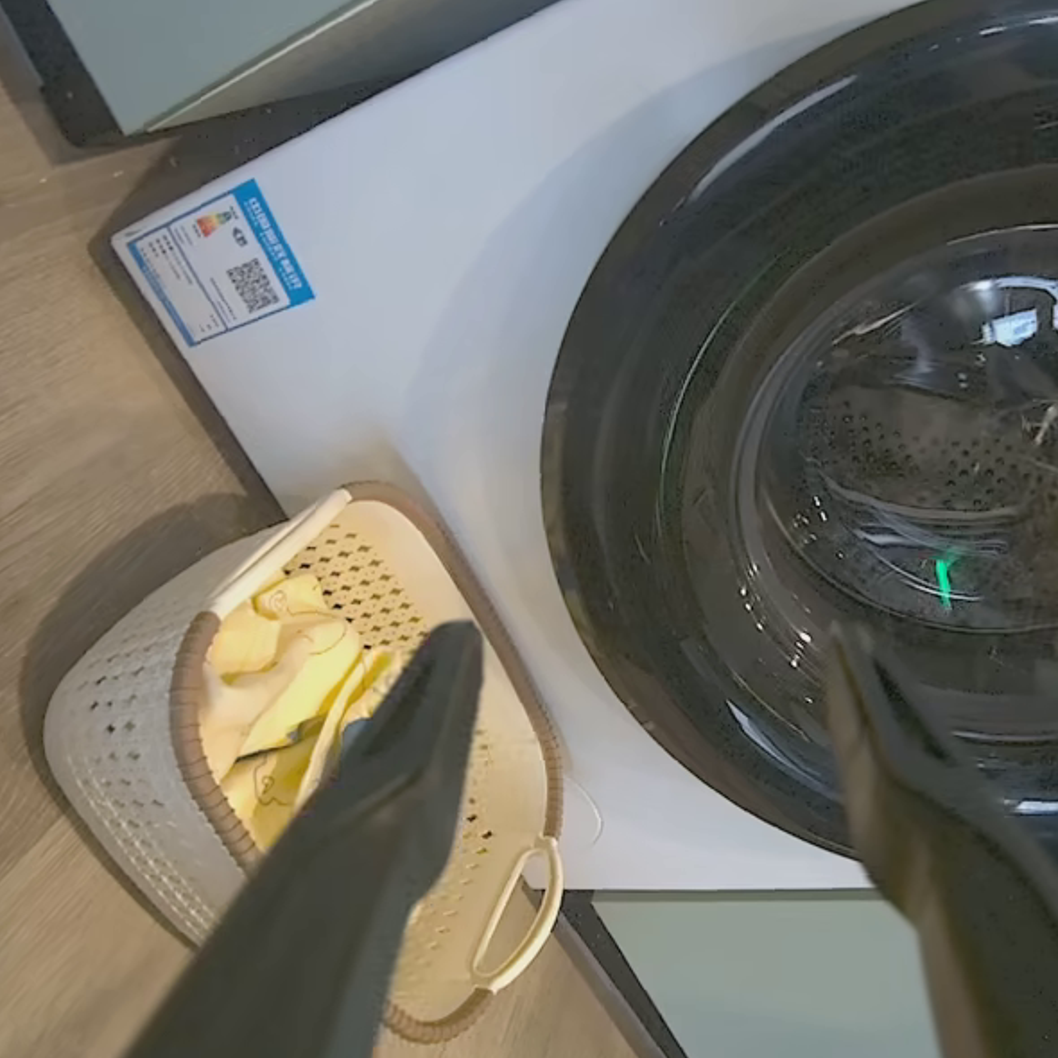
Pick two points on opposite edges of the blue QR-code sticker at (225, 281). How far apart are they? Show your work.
True span ≈ 7.0 cm
Edges: (188, 208), (246, 323)
Span in pixels = √((246 − 188)² + (323 − 208)²) = 129 px
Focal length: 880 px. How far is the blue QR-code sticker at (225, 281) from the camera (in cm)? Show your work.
Depth = focal length × true span / span in pixels = 880 × 7.0 / 129 = 47.8 cm
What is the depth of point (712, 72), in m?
0.378
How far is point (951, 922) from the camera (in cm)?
6.9
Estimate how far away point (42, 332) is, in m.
0.509
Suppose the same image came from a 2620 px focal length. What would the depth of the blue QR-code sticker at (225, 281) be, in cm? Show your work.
Depth = focal length × true span / span in pixels = 2620 × 7.0 / 129 = 142.2 cm
